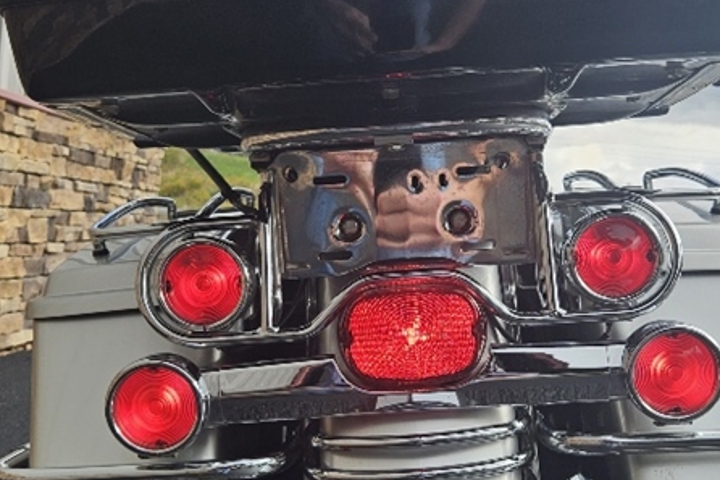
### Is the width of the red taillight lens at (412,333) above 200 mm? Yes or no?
no

